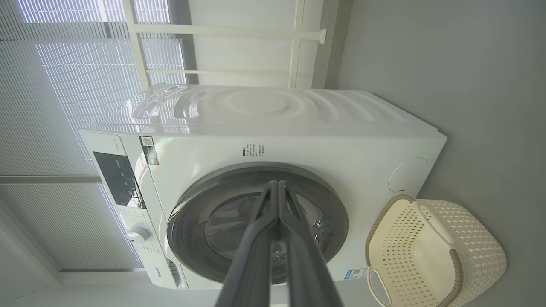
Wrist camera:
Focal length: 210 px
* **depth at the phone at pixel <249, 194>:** Not in view
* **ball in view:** NO
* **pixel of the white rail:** <222, 30>
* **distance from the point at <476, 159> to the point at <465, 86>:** 17.2 cm
